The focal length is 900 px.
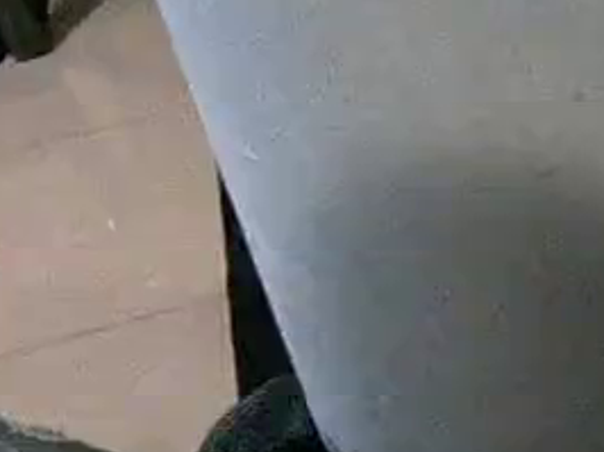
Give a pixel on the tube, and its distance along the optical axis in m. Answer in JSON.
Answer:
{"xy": [475, 232], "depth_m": 0.064}

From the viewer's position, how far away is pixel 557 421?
0.072 metres

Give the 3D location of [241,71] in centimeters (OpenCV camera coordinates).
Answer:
(-0.4, -1.0, 6.4)

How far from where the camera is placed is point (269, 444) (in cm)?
8.7

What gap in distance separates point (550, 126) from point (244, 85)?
0.070 feet

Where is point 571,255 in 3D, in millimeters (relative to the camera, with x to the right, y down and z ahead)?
(20, 2, 65)

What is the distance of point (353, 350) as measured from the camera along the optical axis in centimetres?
7.5

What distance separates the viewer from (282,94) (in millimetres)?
63

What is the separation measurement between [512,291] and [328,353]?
1.8cm

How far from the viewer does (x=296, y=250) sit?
72 mm

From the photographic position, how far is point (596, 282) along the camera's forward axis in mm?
66

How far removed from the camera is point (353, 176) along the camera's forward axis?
2.54 inches

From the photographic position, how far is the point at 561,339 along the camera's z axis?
2.69 inches
